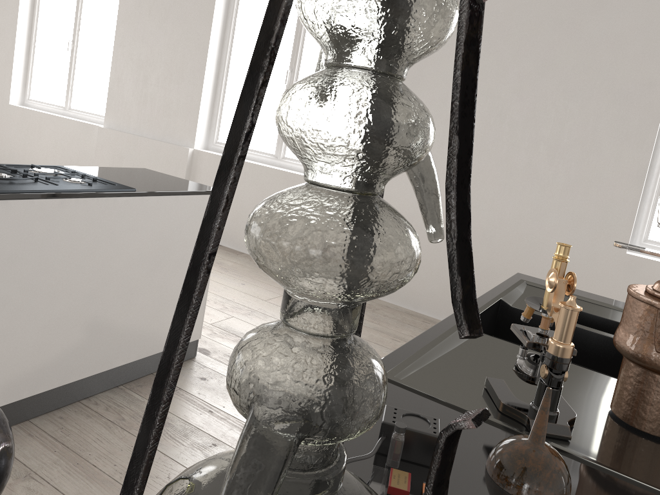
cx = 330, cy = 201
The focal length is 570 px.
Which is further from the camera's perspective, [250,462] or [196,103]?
[196,103]

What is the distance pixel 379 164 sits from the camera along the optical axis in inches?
12.0

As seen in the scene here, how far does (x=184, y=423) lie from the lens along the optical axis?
7.66 feet

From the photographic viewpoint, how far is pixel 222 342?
3.19m

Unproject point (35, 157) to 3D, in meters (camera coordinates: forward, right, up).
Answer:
(6.82, -3.53, 0.53)

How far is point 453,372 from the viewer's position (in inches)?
43.2

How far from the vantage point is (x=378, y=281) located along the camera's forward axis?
30 centimetres

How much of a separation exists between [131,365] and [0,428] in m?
2.29

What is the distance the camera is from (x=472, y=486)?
2.41ft

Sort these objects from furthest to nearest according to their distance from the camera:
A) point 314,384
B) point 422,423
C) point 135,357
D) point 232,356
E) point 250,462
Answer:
1. point 135,357
2. point 422,423
3. point 232,356
4. point 314,384
5. point 250,462

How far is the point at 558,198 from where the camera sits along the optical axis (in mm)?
3890

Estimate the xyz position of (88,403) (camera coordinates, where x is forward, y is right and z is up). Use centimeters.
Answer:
(235, -100, -83)

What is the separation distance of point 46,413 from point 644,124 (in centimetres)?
366

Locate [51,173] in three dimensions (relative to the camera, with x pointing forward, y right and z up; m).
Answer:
(2.41, -1.18, 0.12)

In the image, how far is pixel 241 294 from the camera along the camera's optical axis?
4058 mm

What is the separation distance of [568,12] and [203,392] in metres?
3.29

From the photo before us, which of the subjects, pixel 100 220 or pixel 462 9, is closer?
pixel 462 9

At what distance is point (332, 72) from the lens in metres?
0.31

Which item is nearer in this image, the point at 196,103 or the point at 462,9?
the point at 462,9

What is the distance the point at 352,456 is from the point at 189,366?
7.43 ft

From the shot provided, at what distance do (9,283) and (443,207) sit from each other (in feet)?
10.0

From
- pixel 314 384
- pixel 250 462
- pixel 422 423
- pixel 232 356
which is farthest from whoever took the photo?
pixel 422 423

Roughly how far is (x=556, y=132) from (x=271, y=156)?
2.51 m
